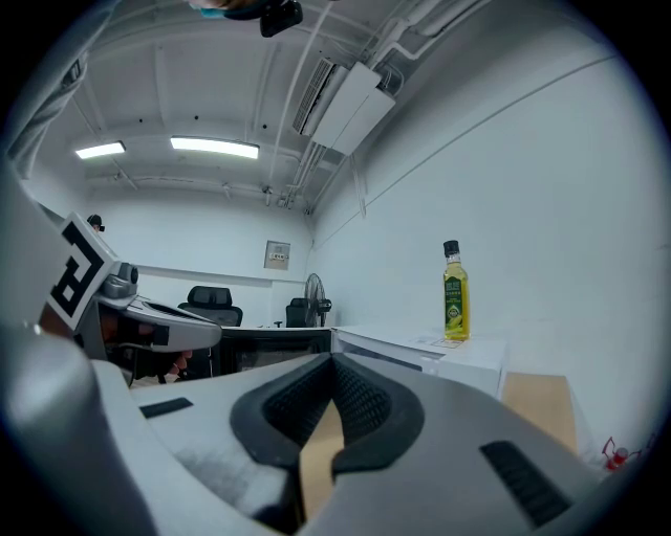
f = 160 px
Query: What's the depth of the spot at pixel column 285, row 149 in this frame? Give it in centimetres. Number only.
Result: 188.9
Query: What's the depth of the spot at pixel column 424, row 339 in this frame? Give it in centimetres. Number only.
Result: 28.4
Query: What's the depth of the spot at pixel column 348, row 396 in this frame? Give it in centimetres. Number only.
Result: 8.3
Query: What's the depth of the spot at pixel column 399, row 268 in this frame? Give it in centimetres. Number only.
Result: 116.6
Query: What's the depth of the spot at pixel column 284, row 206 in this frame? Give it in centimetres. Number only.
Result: 303.5
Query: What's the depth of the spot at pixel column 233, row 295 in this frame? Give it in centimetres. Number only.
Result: 252.5
